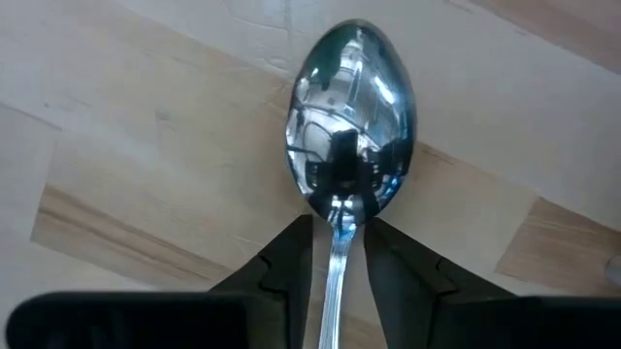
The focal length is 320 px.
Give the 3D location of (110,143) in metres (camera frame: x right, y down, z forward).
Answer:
(-0.064, -0.010, 0.100)

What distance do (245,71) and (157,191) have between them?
0.159 ft

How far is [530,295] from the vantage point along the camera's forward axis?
0.362 ft

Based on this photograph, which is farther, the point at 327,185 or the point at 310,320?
the point at 310,320

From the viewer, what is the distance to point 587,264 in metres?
0.108

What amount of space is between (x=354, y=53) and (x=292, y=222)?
5.2 cm

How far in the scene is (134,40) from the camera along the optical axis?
0.306 feet

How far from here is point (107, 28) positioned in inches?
3.65

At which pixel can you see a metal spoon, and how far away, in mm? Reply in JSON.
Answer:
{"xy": [349, 116], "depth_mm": 87}

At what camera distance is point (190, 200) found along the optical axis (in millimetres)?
104

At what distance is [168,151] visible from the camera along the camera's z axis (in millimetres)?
100

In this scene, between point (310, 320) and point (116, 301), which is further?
point (310, 320)

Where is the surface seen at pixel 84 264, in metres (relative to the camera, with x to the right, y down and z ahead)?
(-0.078, 0.031, 0.108)

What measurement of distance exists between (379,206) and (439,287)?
3.7 centimetres

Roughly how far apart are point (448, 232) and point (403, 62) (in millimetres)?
57

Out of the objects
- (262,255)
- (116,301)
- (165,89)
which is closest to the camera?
(116,301)

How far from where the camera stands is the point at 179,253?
4.23 inches

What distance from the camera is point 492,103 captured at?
0.097m
